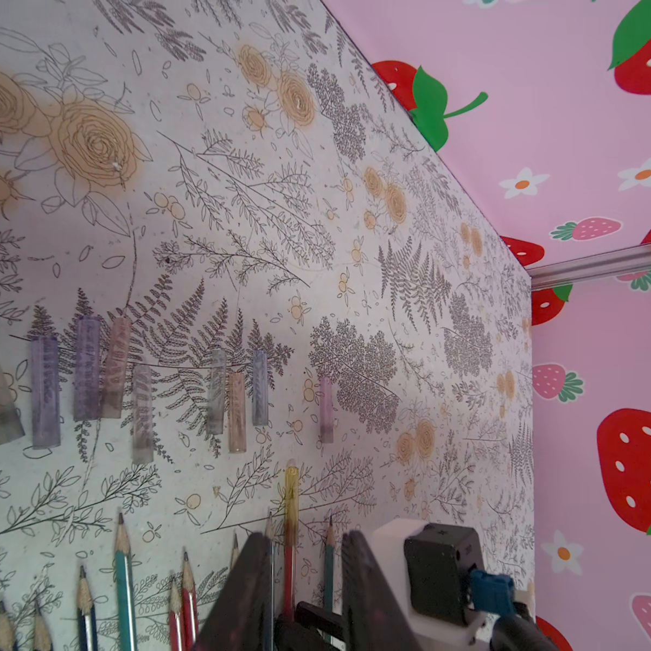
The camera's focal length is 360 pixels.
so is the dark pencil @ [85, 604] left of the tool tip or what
Yes.
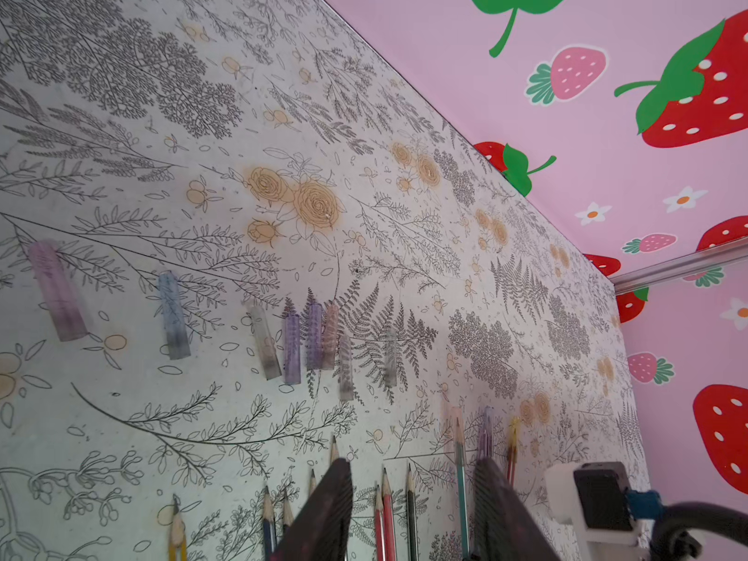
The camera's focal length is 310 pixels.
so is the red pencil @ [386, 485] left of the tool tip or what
Yes.
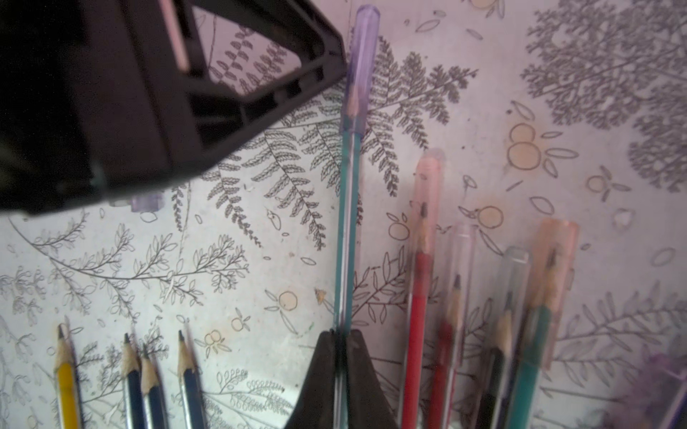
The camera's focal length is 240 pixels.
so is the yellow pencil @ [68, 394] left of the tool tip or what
Yes.
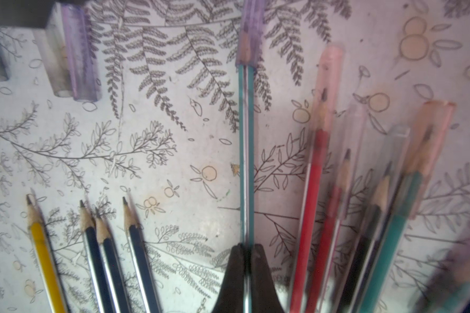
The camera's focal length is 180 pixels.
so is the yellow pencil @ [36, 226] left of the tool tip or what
Yes.
